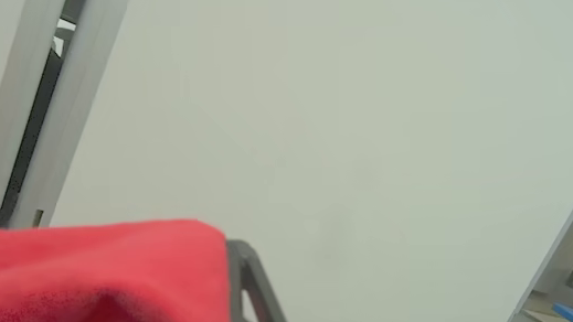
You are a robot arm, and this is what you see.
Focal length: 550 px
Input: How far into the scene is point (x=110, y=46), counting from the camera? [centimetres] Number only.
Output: 47.7
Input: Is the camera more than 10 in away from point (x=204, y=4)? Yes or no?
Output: yes
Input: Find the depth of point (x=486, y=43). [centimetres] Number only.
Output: 73.4
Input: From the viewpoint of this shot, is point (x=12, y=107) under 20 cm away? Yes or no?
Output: no
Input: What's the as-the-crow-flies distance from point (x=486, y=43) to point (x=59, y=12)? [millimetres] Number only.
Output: 523
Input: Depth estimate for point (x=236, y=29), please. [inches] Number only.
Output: 21.2
